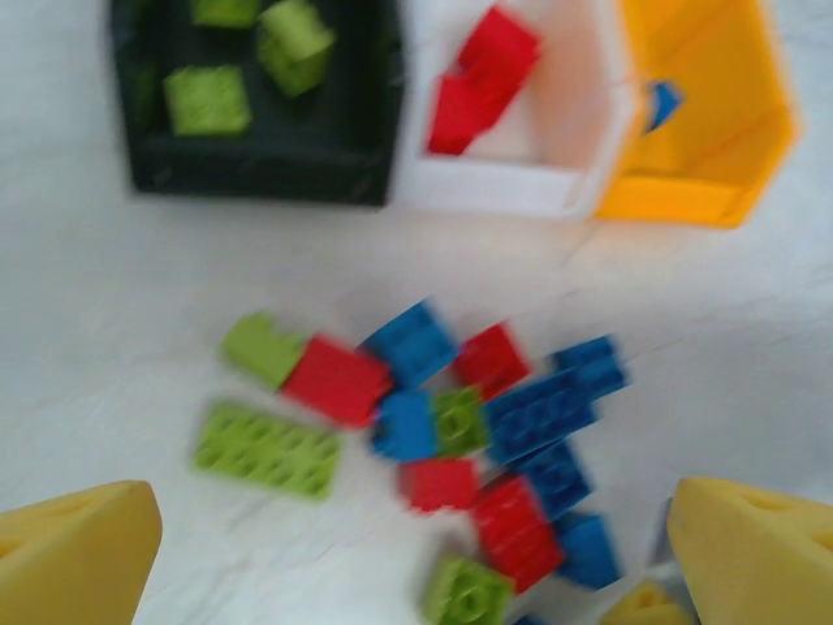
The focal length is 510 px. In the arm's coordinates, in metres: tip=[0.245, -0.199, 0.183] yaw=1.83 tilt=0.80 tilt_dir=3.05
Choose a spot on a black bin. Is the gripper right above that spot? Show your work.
Black bin: pixel (260, 176)
Where the gripper would land: (298, 481)
Offset right in the picture ≈ -0.028 m
Offset up in the picture ≈ 0.136 m
Picture right, in the arm's axes = (cos(yaw), sin(yaw)) = (cos(1.83), sin(1.83)) = (-0.256, 0.967)
Picture up, in the arm's axes = (-sin(yaw), cos(yaw)) = (-0.967, -0.256)
Move = offset right · picture right + offset up · picture up = -0.028 · (-0.256, 0.967) + 0.136 · (-0.967, -0.256) = (-0.124, -0.062) m
New position = tip + move = (0.245, -0.199) + (-0.124, -0.062) = (0.121, -0.261) m
Length of the move = √((-0.124)² + (-0.062)²) = 0.139 m
Lined up (within 0.02 m)? 0.139 ≥ 0.02, so no
